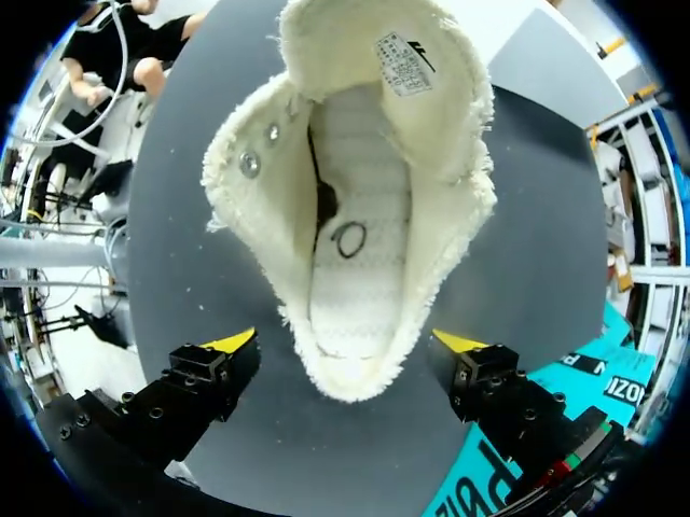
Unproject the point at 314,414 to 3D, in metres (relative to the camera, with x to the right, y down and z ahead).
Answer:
(-0.025, 0.135, 0.158)

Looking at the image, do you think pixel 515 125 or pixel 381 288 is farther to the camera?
pixel 515 125

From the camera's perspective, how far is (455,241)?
3.06 inches

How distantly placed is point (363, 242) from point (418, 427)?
7.11 inches

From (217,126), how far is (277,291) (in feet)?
0.548

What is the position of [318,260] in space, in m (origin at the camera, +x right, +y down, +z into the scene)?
(-0.017, 0.004, 0.149)

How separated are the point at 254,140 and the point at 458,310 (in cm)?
17.9

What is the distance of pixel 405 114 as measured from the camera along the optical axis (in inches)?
3.39

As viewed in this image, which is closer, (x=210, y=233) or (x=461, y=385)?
(x=461, y=385)

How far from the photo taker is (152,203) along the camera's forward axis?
155 millimetres

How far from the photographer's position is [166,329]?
0.504ft

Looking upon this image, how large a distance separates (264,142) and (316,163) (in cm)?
7.6

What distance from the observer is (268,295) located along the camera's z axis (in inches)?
6.25

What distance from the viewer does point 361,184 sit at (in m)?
0.152

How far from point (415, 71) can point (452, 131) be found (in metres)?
0.030

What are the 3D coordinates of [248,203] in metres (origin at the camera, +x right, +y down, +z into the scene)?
(-0.035, -0.019, 0.077)

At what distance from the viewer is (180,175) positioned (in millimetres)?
157

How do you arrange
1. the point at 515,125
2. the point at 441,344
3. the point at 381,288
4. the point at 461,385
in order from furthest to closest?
the point at 515,125 > the point at 381,288 > the point at 441,344 > the point at 461,385

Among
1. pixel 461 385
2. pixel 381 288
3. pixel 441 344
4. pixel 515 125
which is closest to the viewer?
pixel 461 385

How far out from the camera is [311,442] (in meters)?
0.157

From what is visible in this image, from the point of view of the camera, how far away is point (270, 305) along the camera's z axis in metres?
0.159

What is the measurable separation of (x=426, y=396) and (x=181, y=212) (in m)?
0.264

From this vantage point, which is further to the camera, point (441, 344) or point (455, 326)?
point (455, 326)
